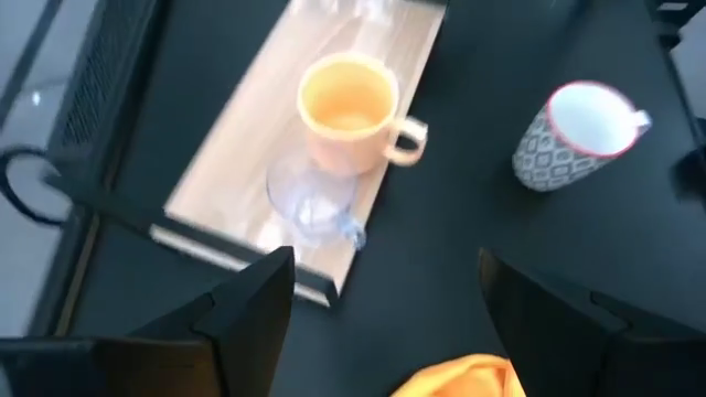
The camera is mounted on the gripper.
In standard pixel coordinates, does the handle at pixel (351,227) have a smaller x-coordinate than the mug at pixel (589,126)?
[A] no [B] yes
[B]
Poking the handle so it drifts toward the mug: left or right side, as the camera sees it?
[A] right [B] left
[B]
